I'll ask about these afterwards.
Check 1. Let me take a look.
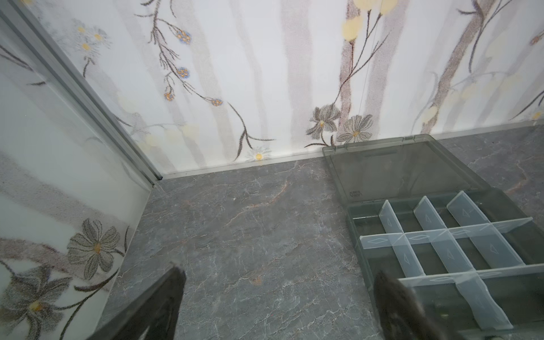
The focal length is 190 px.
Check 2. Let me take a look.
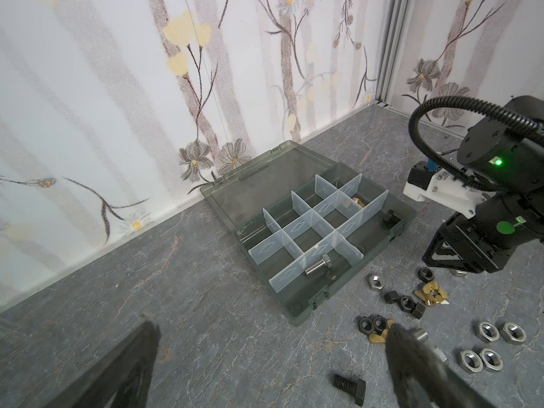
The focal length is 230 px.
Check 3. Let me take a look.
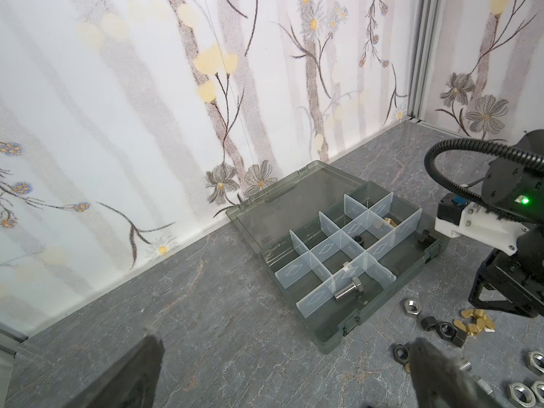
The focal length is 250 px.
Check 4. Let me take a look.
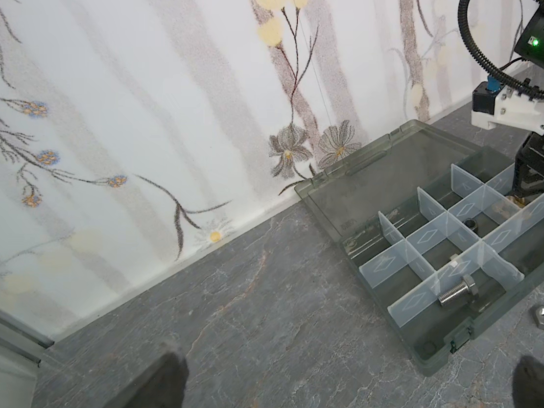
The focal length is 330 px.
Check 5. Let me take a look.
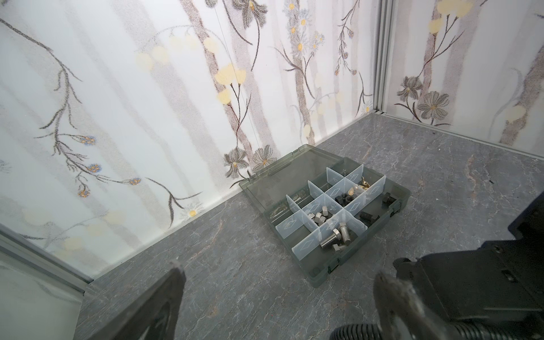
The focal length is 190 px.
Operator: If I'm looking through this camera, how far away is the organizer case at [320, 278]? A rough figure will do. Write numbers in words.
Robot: Three hundred thirty-eight millimetres.
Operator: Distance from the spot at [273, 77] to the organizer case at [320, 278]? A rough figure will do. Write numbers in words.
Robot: Five hundred six millimetres.
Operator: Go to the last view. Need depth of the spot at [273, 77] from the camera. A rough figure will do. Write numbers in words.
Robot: Five hundred seventy-three millimetres.
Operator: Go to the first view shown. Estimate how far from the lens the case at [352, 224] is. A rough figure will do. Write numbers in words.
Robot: Three hundred forty-seven millimetres.
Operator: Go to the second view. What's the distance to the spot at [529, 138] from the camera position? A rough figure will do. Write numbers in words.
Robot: One hundred ninety-four millimetres.
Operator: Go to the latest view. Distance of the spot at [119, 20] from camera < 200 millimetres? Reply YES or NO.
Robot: NO.
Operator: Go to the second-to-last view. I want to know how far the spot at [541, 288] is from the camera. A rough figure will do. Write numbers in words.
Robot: Three hundred fifty-two millimetres.
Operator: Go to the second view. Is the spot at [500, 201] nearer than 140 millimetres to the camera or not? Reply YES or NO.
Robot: NO.
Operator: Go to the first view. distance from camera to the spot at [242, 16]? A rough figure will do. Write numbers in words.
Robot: Three hundred forty-six millimetres.
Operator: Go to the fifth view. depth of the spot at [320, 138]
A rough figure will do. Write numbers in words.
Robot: Seven hundred seventy-six millimetres.
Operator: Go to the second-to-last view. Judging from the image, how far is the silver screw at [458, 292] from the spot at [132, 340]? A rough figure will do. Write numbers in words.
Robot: Four hundred seventy-seven millimetres.
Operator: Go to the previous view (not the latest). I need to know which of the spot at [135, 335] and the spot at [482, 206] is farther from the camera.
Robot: The spot at [135, 335].
